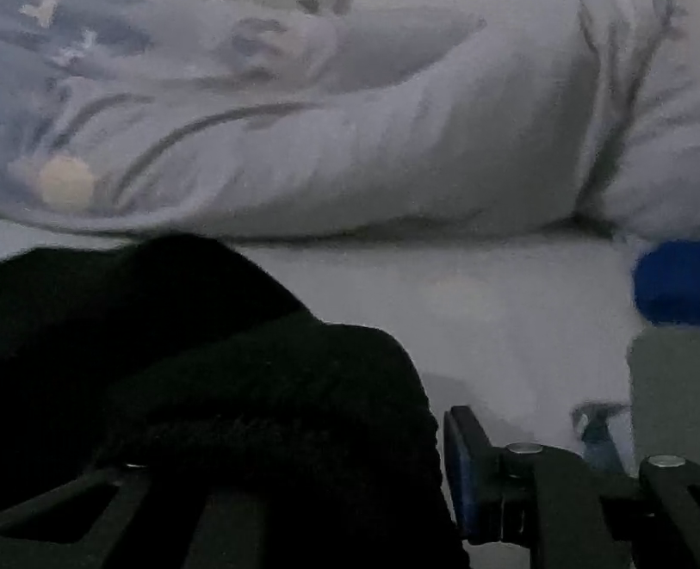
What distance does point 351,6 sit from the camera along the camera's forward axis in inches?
47.17

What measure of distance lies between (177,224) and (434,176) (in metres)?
0.298

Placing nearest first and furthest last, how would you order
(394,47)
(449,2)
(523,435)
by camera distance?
(523,435)
(394,47)
(449,2)

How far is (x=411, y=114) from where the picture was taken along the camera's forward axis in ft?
2.352

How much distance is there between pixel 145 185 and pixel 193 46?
280mm

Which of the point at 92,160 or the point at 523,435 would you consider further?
the point at 92,160

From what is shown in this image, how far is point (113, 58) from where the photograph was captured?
843mm

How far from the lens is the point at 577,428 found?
47.6 centimetres

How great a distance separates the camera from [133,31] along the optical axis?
2.865 feet

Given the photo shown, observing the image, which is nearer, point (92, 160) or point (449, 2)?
point (92, 160)

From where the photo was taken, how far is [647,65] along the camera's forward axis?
2.491ft

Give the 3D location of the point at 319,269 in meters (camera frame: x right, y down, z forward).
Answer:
(-0.033, -0.017, 0.705)

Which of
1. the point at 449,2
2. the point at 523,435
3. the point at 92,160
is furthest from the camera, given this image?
the point at 449,2

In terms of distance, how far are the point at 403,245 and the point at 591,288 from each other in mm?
229

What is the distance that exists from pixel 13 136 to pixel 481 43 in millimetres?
601

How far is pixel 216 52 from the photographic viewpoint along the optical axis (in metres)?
0.877

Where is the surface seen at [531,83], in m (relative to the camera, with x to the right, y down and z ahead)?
(0.215, -0.241, 0.727)

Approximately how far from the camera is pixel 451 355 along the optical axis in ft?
1.875

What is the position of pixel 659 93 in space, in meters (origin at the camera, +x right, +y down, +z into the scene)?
(0.410, -0.254, 0.764)

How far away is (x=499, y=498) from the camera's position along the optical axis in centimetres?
8.8

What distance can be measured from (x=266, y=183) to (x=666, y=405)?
0.497 meters

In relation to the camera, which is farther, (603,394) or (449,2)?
(449,2)

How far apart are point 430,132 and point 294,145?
154mm
